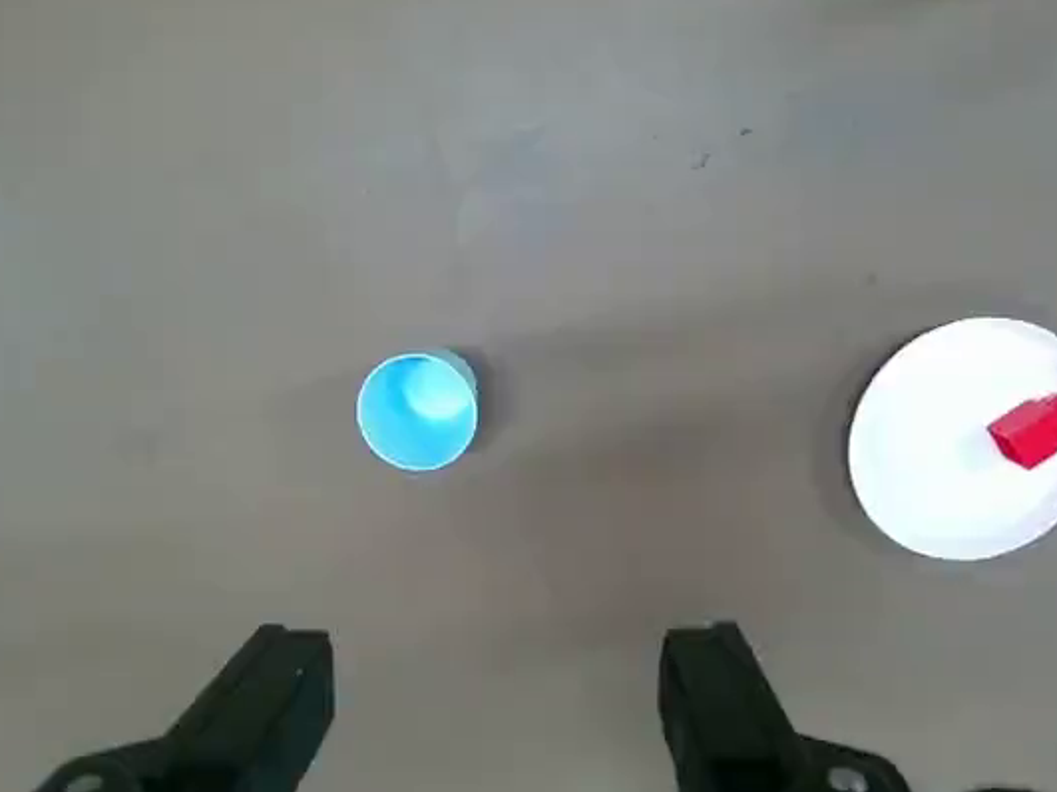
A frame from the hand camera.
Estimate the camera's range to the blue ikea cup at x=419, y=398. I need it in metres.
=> around 0.559 m
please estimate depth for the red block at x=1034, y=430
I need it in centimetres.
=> around 53.9 cm
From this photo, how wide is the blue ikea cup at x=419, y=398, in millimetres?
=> around 87 mm
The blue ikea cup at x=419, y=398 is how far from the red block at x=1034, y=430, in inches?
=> around 17.2 in
